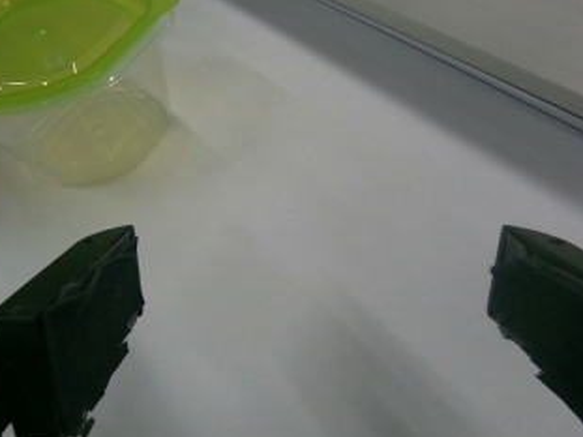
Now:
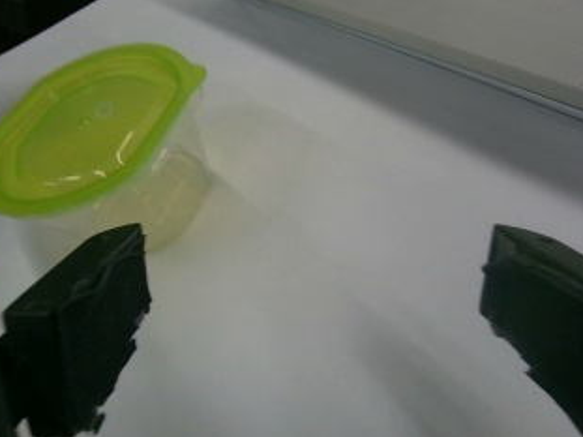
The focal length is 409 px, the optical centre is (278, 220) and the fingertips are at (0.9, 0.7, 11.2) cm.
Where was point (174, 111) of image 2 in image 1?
[140, 30]
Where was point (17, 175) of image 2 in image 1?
out of view
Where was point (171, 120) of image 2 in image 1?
[136, 38]
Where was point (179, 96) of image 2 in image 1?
[147, 17]
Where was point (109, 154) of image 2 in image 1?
[62, 66]
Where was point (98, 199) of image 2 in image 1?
[43, 105]
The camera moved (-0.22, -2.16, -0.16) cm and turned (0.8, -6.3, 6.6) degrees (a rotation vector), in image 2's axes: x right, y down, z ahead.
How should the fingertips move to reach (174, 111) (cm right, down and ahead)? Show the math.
In image 1: (140, 30)
Lens distortion: small
Corrected for the turn = (140, 30) rotated by (-0.8, 6.3, -6.6) degrees = (170, 57)
Parallax in y = 57 - 111 = -54 px
Pixels from centre = 57 - 220 = -163 px
Depth = (focal length · move down - pixels from centre · move ahead) / parallax = (409 · (-2.16) - (-163) · (-0.16)) / (-54) = (-883.44 - 26.08) / (-54) = -909.52 / (-54) = 16.8 cm
Right of the camera = (x - centre x) · depth / focal length = (174 - 278) · 16.8 / 409 = -4.3 cm
Down from the camera = (y - centre y) · depth / focal length = (111 - 220) · 16.8 / 409 = -4.5 cm
From the fingertips = (right, down, depth) - fingertips = (-4.3, -4.5, 16.8) - (0.9, 0.7, 11.2) = (-5.2, -5.2, 5.6) cm
Between the fingers? no
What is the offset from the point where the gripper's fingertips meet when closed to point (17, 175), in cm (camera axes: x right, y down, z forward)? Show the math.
In image 1: out of view, so can't triangulate
Estimated depth ≈ 17.2 cm
Right of the camera = (x - centre x) · depth / focal length = (17 - 278) · 17.2 / 409 = -11.0 cm
Down from the camera = (y - centre y) · depth / focal length = (175 - 220) · 17.2 / 409 = -1.9 cm
From the fingertips = (right, down, depth) - fingertips = (-11.0, -1.9, 17.2) - (0.9, 0.7, 11.2) = (-11.9, -2.6, 6.0) cm
Between the fingers? no
